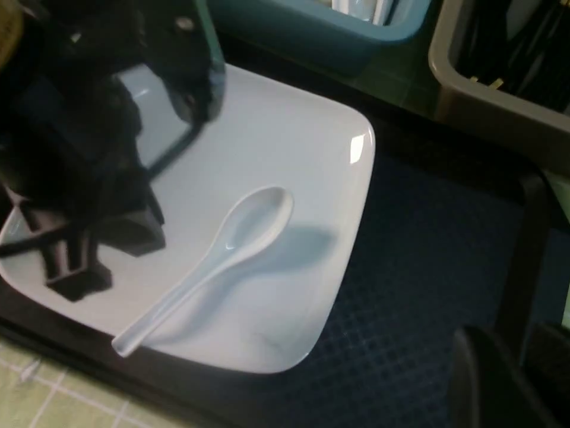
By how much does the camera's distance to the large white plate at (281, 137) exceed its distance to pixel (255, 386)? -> ~79 mm.
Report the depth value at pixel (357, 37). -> ~406 mm.
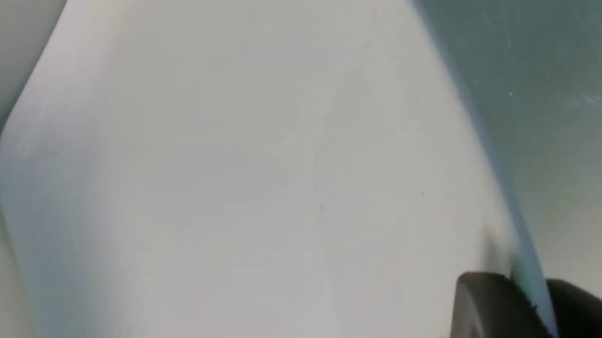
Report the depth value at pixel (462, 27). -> ~242 mm.
